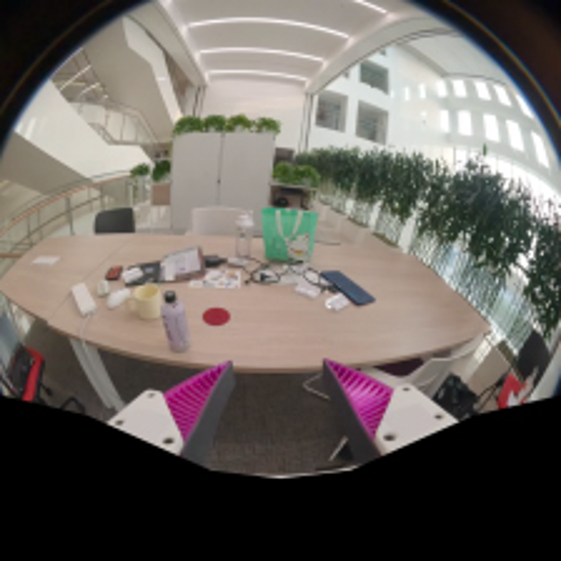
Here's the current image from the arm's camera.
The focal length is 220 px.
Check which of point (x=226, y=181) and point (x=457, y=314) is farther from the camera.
Measured from the camera, the farther of point (x=226, y=181) and point (x=457, y=314) is point (x=226, y=181).
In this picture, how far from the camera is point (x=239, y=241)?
The depth at point (x=239, y=241) is 1.04 m.
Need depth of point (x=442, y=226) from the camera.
The depth at point (x=442, y=226) is 2.14 m.
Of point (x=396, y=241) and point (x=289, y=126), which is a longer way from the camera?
Between point (x=396, y=241) and point (x=289, y=126), the object deeper in the scene is point (x=289, y=126).
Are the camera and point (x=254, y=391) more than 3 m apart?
no
